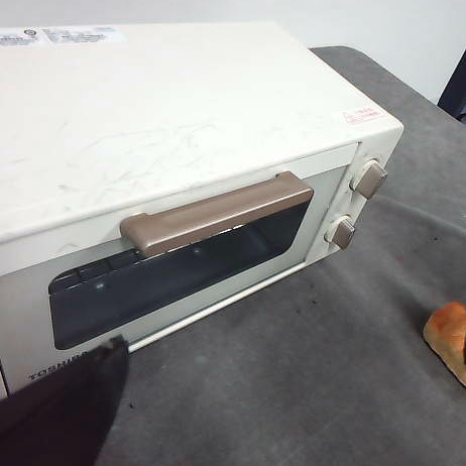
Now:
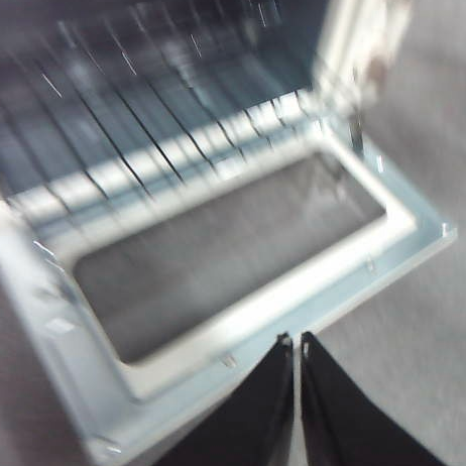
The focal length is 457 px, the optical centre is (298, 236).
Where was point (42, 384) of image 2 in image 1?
out of view
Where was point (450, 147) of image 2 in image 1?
[397, 288]
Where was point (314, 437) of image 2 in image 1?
on the gripper
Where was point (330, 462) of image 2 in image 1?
on the gripper
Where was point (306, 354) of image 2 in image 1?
on the gripper
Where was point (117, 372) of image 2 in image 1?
out of view
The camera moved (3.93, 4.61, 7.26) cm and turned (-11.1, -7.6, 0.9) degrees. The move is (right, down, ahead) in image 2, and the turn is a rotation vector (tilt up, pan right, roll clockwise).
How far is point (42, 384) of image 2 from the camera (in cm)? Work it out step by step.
Same point in image 1: out of view, so can't triangulate
Depth by eye ≈ 28.6 cm
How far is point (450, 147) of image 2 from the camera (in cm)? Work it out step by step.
Same point in image 1: (397, 288)
Lens distortion: small
Corrected for the turn = (397, 288) rotated by (11.1, 7.6, -0.9) degrees = (463, 197)
Parallax in y = 197 − 147 = 50 px
Pixels from centre = 197 − 236 = -39 px
Depth = (focal length × move down − pixels from centre × move ahead) / parallax = (457 × 4.61 − (-39) × 7.26) / 50 = (2106.77 − (-283.14)) / 50 = 2389.91 / 50 = 47.8 cm
